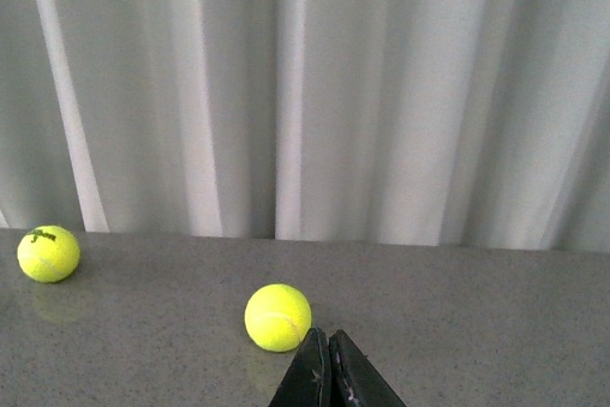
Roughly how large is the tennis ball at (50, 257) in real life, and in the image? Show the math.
Physical size ≈ 6.7 cm
Endpoints: (35, 228), (61, 278)
Size in pixels = √((61 − 35)² + (278 − 228)²) = 56 px
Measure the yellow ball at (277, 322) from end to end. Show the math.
Physical size ≈ 6.6 cm
Endpoints: (277, 283), (277, 351)
Size in pixels = 351 − 283 = 68 px
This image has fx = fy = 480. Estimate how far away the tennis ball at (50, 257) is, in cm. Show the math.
Distance = focal length × physical size / size in pixels = 480 × 6.7 / 56 = 57.4 cm
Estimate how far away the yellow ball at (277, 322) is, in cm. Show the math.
Distance = focal length × physical size / size in pixels = 480 × 6.6 / 68 = 46.6 cm
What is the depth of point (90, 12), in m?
0.544
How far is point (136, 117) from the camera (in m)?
0.633
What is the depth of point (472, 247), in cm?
66.9
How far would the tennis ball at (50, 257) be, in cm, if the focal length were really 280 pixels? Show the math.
Distance = focal length × physical size / size in pixels = 280 × 6.7 / 56 = 33.5 cm
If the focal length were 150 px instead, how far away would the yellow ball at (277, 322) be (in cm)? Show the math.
Distance = focal length × physical size / size in pixels = 150 × 6.6 / 68 = 14.6 cm
